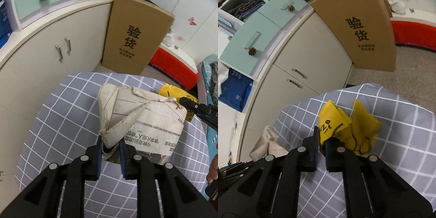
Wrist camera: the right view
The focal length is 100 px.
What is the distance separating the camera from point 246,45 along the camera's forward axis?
36.3 centimetres

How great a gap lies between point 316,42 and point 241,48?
500mm

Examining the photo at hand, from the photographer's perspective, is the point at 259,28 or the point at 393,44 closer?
the point at 259,28

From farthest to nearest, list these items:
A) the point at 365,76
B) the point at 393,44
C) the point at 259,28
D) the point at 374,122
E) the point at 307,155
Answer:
the point at 365,76 → the point at 393,44 → the point at 259,28 → the point at 374,122 → the point at 307,155

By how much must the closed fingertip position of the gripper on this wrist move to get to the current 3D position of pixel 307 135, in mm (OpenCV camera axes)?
(-39, 33, 98)

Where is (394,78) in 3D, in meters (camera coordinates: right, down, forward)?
(0.630, -0.275, 0.783)

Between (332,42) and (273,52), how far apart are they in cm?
47.4

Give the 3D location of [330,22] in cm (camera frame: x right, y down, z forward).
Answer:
(3.4, -63.0, 55.8)

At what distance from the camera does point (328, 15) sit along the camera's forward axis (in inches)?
19.34

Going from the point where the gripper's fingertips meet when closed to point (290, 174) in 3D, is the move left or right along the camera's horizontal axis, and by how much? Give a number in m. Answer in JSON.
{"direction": "left", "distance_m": 0.017}

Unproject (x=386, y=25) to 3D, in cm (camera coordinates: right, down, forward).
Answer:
(38.9, -51.8, 41.1)

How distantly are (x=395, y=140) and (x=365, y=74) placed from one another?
97.5 cm

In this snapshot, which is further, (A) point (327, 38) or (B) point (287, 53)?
(A) point (327, 38)

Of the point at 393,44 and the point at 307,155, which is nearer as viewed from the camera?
the point at 307,155

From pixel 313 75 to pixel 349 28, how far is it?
1.473 ft

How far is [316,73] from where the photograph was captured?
700mm

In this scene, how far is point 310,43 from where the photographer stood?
57.8 centimetres

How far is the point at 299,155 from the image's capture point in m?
0.073

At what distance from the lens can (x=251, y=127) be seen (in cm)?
44.6

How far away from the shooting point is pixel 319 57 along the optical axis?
670mm

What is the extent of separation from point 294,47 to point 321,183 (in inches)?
25.10

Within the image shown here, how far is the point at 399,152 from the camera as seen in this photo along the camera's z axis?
0.118 m

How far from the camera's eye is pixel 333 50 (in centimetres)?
75.3

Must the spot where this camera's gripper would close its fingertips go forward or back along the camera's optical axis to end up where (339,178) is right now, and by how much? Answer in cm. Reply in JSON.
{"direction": "forward", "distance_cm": 2.5}

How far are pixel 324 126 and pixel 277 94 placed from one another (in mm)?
503

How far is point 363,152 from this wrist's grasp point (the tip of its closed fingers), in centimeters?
7.5

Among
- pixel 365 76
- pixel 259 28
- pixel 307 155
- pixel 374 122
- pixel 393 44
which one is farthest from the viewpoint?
pixel 365 76
